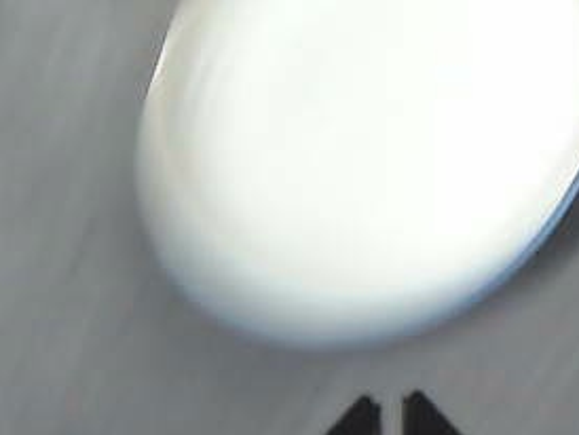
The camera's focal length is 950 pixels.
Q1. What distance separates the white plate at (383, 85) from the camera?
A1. 43.7 centimetres.

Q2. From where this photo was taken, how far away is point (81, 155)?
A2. 47.9 centimetres.

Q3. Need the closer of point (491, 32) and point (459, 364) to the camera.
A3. Point (459, 364).

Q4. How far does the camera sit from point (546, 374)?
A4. 35.3 centimetres.

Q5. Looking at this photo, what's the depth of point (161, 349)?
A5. 41.1 centimetres.

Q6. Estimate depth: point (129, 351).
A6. 41.5 centimetres.

